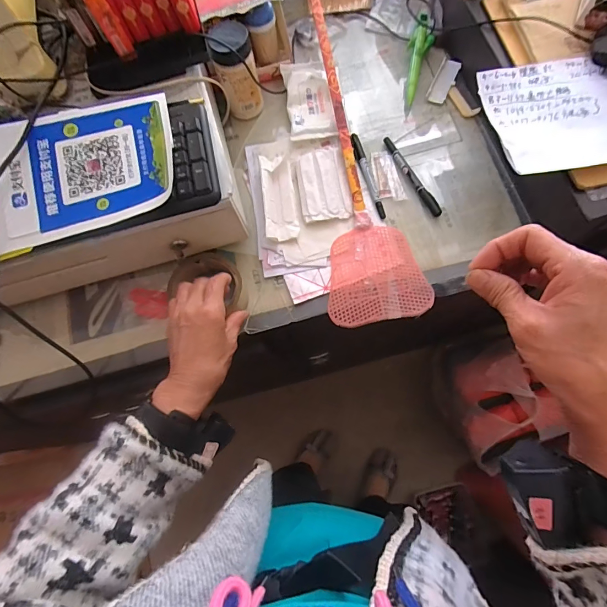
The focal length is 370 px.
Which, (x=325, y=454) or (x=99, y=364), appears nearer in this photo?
(x=99, y=364)

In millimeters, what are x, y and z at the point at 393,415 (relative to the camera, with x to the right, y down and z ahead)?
(288, 359, 1205)

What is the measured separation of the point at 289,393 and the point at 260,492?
2.814 ft

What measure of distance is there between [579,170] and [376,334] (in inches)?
33.81

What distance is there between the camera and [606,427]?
0.671 ft

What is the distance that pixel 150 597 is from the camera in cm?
21.5

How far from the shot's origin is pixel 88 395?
1.611 ft

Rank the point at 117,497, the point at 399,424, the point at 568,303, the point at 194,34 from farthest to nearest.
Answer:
1. the point at 399,424
2. the point at 194,34
3. the point at 117,497
4. the point at 568,303

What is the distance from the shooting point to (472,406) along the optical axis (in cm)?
96.3

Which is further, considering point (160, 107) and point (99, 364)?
point (99, 364)

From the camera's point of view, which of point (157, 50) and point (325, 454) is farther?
point (325, 454)

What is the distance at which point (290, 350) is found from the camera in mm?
1208

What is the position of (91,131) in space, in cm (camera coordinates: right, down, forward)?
(-23.2, -18.9, 41.1)

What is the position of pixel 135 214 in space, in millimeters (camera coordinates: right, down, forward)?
(-174, -92, 387)

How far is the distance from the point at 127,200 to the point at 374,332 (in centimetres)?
96.4

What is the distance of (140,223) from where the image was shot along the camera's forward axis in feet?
1.331

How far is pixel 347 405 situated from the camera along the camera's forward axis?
1.222 meters

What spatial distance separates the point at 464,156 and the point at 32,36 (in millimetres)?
546

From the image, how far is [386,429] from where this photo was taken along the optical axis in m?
1.197

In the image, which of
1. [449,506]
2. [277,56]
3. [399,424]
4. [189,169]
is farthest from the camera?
[399,424]

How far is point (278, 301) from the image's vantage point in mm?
491

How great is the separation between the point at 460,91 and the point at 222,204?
0.405 metres

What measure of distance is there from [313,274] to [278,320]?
76mm
